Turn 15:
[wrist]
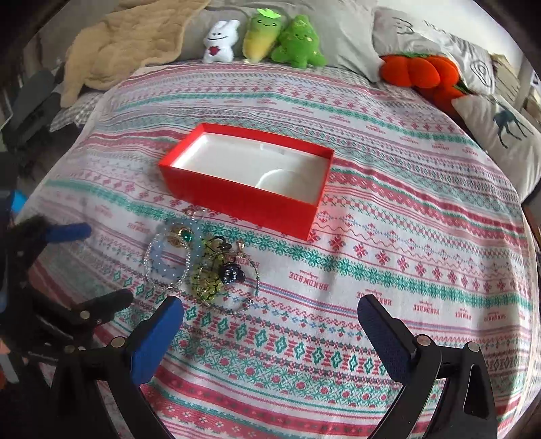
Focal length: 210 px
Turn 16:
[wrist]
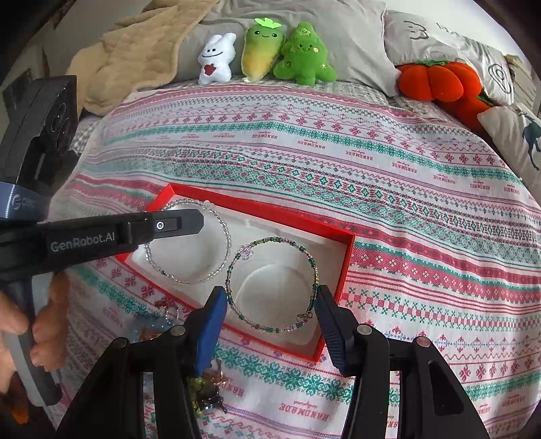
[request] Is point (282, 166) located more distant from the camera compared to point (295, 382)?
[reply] Yes
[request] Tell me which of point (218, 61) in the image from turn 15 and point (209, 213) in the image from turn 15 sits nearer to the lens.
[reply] Point (209, 213) in the image from turn 15
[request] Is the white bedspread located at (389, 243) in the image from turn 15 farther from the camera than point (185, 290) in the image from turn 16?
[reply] Yes
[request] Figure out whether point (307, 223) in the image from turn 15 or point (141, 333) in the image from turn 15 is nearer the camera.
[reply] Point (141, 333) in the image from turn 15
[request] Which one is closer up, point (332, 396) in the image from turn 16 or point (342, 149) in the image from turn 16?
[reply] Point (332, 396) in the image from turn 16
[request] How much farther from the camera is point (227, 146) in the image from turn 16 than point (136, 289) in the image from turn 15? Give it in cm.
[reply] 10.1 centimeters
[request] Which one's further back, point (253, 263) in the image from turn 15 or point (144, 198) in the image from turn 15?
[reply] Point (144, 198) in the image from turn 15
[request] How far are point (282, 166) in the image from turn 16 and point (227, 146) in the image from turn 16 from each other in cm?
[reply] 9.7 centimeters
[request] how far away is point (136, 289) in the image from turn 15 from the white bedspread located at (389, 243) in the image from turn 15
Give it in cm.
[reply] 28.7 centimeters
